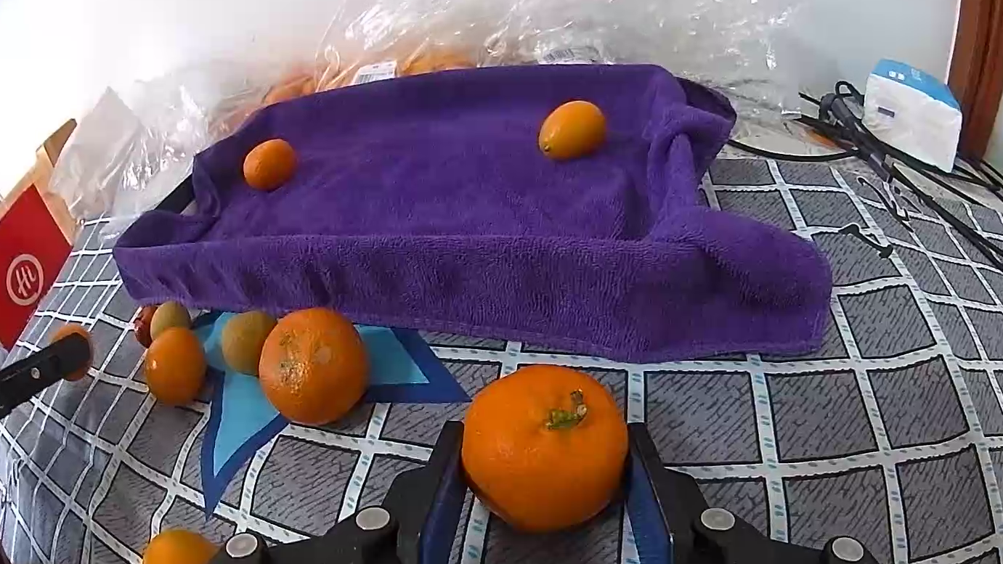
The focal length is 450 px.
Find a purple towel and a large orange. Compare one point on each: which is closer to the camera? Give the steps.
Purple towel: pixel (425, 207), depth ≈ 21.4 cm
Large orange: pixel (545, 434), depth ≈ 9.6 cm
Depths: 9.6 < 21.4
Closer to the camera: large orange
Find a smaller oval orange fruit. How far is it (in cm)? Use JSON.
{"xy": [271, 162], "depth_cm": 24.2}
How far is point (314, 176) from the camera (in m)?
0.258
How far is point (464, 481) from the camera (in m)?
0.100
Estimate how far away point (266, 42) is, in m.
0.403
